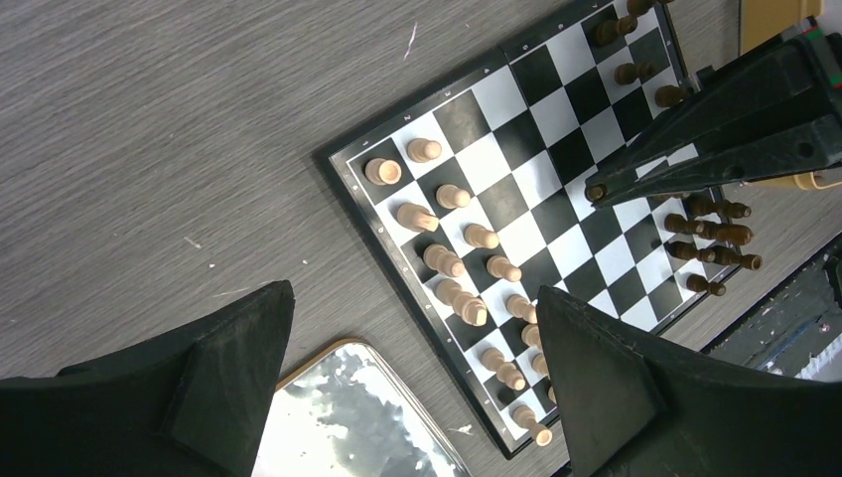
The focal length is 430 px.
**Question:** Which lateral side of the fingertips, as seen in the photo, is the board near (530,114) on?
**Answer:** Right

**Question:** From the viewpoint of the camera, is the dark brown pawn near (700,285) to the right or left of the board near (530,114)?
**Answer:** Right

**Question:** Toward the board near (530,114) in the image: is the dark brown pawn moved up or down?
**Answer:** Up

